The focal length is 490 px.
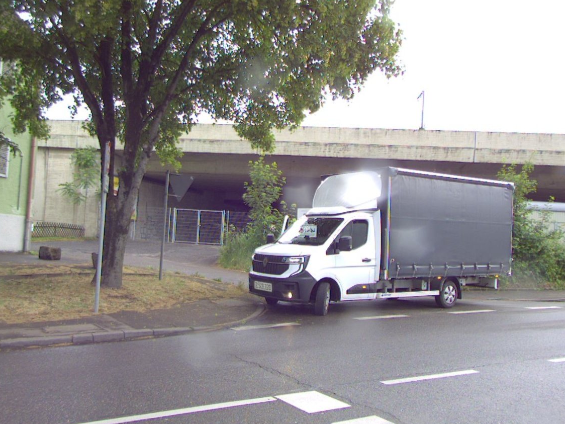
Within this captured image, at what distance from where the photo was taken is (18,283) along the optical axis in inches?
394

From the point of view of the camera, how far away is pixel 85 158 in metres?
30.3

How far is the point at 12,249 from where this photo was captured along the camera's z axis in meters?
16.4

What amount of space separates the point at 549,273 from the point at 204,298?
14350 millimetres

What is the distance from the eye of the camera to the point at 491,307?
12.7 m

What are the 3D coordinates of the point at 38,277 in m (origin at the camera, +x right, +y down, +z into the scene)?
(-5.59, 1.44, 10.68)

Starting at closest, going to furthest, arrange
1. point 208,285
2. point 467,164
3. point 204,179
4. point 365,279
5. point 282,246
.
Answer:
point 282,246 < point 365,279 < point 208,285 < point 467,164 < point 204,179

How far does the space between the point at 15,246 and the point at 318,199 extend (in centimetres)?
1145

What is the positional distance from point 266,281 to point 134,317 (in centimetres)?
322

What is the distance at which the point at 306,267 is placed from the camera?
1060 centimetres

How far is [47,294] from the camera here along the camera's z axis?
30.9ft

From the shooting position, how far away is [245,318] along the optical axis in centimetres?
959

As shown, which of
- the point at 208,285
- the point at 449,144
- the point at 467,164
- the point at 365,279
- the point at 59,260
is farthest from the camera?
the point at 467,164

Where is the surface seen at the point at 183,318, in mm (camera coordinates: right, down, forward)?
(-1774, 1829, 8658)

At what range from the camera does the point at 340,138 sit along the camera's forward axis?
1209 inches

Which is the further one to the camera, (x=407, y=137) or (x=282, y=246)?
(x=407, y=137)

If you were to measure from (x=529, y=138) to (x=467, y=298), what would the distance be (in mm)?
19218

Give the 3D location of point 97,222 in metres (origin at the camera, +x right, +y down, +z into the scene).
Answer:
(-3.54, 0.18, 9.10)

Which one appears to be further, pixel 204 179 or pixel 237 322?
pixel 204 179

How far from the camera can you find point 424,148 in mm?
30749

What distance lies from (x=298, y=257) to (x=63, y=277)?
5.42m

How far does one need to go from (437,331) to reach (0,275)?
9085 mm

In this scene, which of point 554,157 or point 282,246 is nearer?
point 282,246
